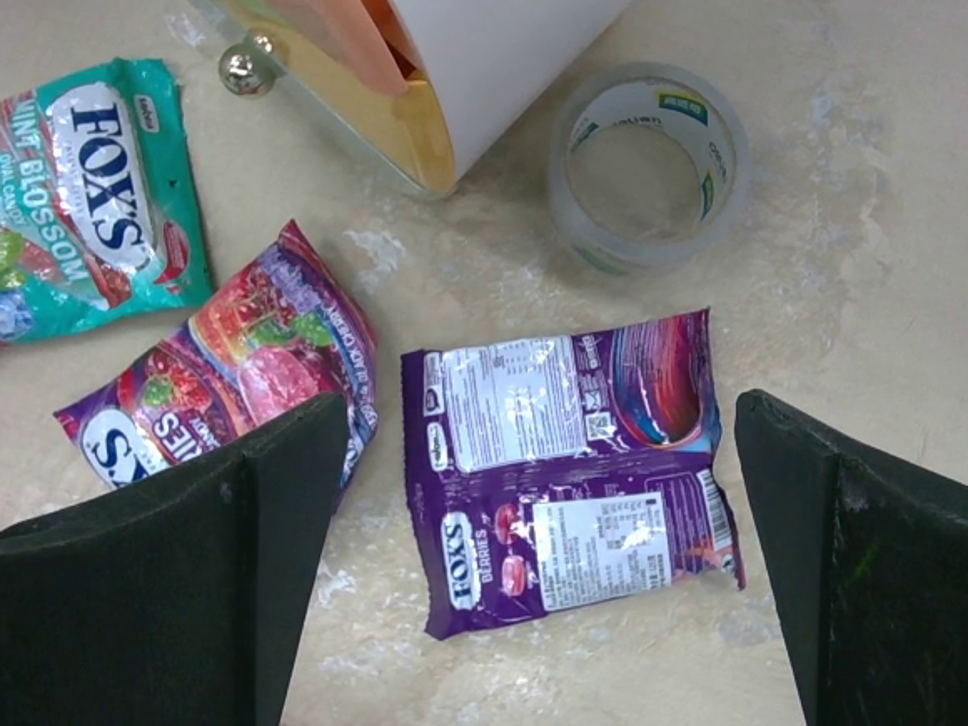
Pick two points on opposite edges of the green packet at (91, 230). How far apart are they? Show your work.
Actual size ≈ 12.1 cm
Edges: (66, 77), (107, 322)
Size in pixels = √((107 - 66)² + (322 - 77)²) = 248 px
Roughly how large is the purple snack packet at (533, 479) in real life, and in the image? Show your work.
Actual size ≈ 14.7 cm
Edges: (407, 498), (713, 454)
Size in pixels = √((713 - 407)² + (498 - 454)²) = 309 px
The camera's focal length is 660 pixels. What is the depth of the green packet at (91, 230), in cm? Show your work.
Depth = focal length × actual size / size in pixels = 660 × 12.1 / 248 = 32.2 cm
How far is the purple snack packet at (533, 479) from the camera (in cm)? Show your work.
Depth = focal length × actual size / size in pixels = 660 × 14.7 / 309 = 31.4 cm
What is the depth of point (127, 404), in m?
0.291
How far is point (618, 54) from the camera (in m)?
0.357
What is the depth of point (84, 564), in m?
0.065
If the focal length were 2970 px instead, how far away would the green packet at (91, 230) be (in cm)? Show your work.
Depth = focal length × actual size / size in pixels = 2970 × 12.1 / 248 = 144.9 cm
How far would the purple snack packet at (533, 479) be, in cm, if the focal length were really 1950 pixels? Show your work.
Depth = focal length × actual size / size in pixels = 1950 × 14.7 / 309 = 92.8 cm
